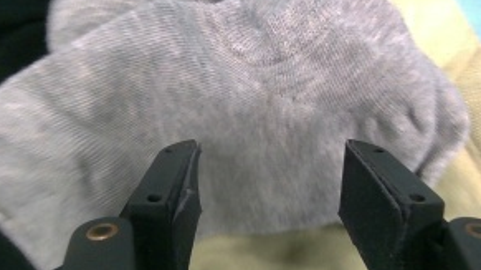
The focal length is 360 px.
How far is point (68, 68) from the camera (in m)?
0.09
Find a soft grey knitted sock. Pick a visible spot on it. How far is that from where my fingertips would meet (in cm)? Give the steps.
Where the fingertips would meet: pixel (267, 169), depth ≈ 11.4 cm
Soft grey knitted sock: pixel (276, 83), depth ≈ 12.2 cm
Forward = object depth − fingertip depth = 12.2 − 11.4 = 0.8 cm
Right of the fingertips ≈ 0.4 cm
Down from the fingertips ≈ -2.9 cm
Total distance = √(forward² + right² + down²) = √(0.8² + 0.4² + (-2.9)²) = 3.0 cm
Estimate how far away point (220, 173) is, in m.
0.11
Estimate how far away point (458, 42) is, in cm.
14.5
